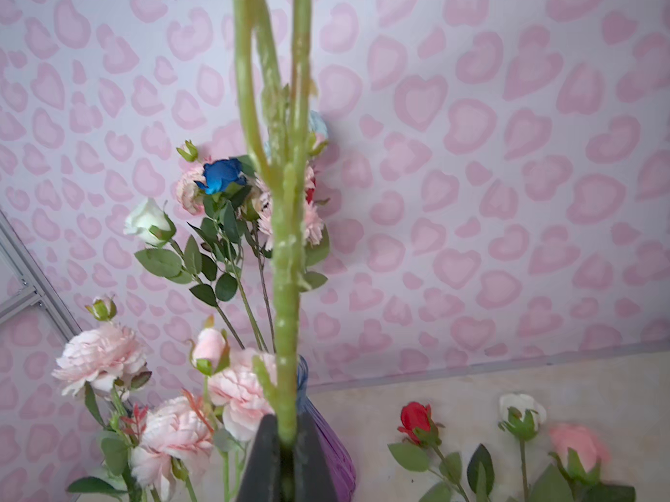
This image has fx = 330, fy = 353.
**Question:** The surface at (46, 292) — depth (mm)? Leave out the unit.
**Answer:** 693

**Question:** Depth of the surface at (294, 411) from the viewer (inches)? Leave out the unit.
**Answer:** 3.2

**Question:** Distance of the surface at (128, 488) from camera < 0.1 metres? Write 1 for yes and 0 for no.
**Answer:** 0

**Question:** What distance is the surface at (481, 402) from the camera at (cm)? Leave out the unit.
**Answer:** 58.7

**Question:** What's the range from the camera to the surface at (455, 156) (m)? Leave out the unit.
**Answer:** 0.529

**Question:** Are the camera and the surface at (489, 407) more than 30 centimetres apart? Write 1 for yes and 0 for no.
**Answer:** 1

